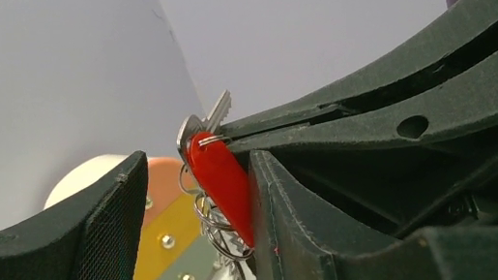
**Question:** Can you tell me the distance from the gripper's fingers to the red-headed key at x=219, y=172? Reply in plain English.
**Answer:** From the end effector fingertips to the red-headed key at x=219, y=172 it is 1.0 cm.

